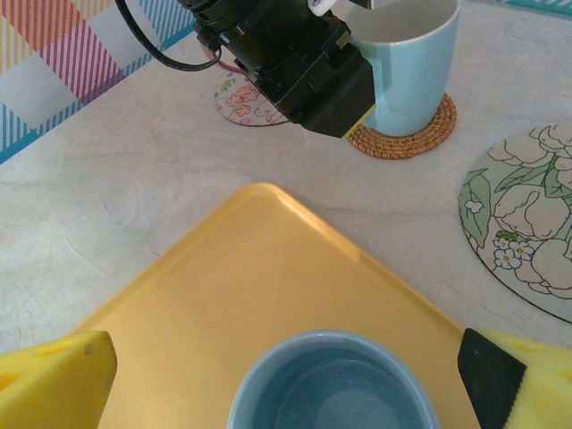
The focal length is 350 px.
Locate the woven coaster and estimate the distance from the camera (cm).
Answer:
(429, 134), 32.5 cm

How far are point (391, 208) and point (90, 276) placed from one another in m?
0.294

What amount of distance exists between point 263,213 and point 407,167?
138 millimetres

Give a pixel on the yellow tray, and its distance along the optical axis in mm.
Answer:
(250, 268), 299 mm

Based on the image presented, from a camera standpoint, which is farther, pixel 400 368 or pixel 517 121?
pixel 517 121

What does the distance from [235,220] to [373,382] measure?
18.2 centimetres

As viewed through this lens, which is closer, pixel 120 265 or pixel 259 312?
pixel 259 312

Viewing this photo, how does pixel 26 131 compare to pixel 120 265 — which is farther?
pixel 26 131

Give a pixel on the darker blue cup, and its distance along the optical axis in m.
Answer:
[331,384], 0.227 m

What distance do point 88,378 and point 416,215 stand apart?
0.261 m

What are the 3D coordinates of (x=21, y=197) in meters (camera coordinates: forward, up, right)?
(0.452, 0.023, -0.338)

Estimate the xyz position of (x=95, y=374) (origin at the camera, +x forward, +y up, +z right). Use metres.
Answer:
(0.084, -0.038, -0.045)

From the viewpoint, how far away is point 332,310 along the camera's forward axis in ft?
0.854

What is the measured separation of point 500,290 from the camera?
240 mm

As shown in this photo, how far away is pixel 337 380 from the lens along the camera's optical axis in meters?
0.227

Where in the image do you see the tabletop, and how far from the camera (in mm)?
[134, 152], 440 mm

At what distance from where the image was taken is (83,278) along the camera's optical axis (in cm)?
34.7

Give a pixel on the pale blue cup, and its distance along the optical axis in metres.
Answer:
[411, 63], 0.253 metres

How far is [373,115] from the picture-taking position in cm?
31.4

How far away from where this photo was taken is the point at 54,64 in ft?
1.775

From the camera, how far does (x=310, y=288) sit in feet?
0.900

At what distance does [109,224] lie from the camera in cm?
38.0
